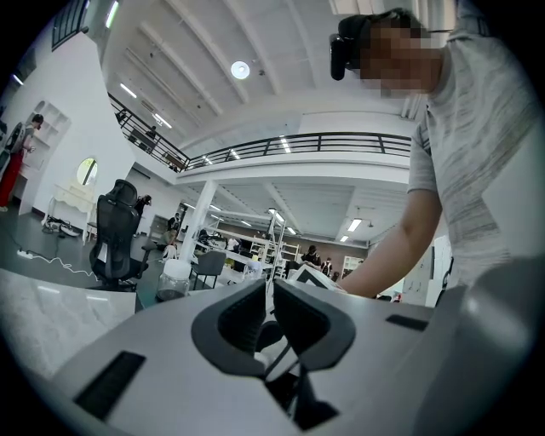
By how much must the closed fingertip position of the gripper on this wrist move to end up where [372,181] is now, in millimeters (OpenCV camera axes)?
(1535, -587, 1533)

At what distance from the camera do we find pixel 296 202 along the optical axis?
141.71 inches

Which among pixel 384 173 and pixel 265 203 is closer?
pixel 384 173

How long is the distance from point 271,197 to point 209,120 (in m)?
4.065

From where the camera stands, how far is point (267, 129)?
335.2cm

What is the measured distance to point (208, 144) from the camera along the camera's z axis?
4259 mm

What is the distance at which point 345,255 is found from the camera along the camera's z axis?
178.17 inches

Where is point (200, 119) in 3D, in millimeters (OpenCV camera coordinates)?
(-2857, -3902, 4057)

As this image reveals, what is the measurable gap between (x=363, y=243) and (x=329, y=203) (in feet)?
9.319

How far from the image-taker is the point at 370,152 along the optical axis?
187.3 centimetres

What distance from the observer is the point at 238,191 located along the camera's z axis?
391.5 cm

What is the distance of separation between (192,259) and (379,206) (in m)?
4.570

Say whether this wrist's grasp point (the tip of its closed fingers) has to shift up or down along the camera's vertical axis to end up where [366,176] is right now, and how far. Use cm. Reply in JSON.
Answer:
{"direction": "up", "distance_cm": 65.7}

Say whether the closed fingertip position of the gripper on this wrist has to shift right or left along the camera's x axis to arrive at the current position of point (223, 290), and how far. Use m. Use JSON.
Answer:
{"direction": "left", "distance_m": 0.041}

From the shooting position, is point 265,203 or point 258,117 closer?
point 258,117

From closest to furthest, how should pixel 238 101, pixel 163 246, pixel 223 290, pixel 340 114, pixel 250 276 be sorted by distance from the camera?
pixel 223 290
pixel 250 276
pixel 340 114
pixel 163 246
pixel 238 101

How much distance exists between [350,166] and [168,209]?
587.6 centimetres

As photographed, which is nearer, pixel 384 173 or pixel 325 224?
pixel 384 173

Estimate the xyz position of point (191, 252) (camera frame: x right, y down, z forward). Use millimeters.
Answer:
(-2008, 898, 2847)

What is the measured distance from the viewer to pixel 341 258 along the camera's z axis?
14.948 ft

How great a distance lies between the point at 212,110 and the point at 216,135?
1091mm

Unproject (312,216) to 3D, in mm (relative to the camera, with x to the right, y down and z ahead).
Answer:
(1367, 5, 4157)

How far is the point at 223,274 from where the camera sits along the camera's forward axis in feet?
7.155

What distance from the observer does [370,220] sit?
3106 mm

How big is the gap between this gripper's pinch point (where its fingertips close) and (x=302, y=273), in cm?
10.3

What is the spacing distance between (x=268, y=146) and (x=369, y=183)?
226.4 cm

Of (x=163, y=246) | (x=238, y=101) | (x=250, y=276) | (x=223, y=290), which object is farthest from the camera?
(x=238, y=101)
